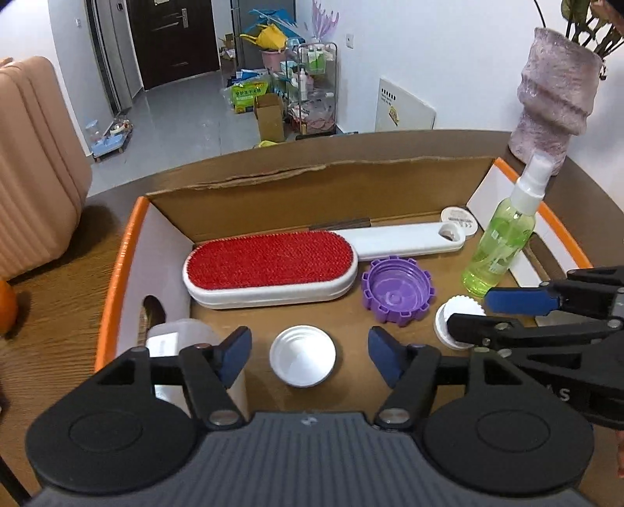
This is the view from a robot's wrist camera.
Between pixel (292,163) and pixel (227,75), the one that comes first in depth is pixel (292,163).
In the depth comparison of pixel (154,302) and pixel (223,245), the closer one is pixel (154,302).
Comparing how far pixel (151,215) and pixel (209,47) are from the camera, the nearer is pixel (151,215).
